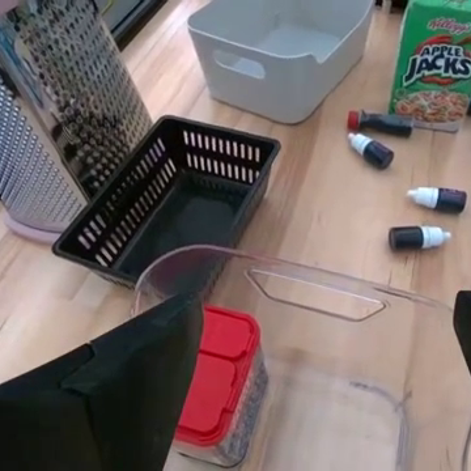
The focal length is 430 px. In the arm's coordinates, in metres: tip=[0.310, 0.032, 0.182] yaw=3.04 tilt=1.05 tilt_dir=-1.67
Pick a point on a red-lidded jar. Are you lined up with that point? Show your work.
Red-lidded jar: pixel (217, 390)
Going straight down, the gripper lands: below the image
Offset right in the image ≈ -0.048 m
Offset up in the image ≈ 0.018 m
Image right, in the arm's axes = (cos(yaw), sin(yaw)) = (cos(3.04), sin(3.04)) = (-0.995, 0.101)
Image up, in the arm's axes = (-sin(yaw), cos(yaw)) = (-0.101, -0.995)
Move = offset right × image right + offset up × image up = -0.048 × (-0.995, 0.101) + 0.018 × (-0.101, -0.995) = (0.046, -0.023) m
Target = tip + move = (0.310, 0.032) + (0.046, -0.023) = (0.356, 0.009) m
Length of the move = √(0.046² + (-0.023)²) = 0.051 m
Lined up (within 0.02 m)? 0.051 ≥ 0.02, so no
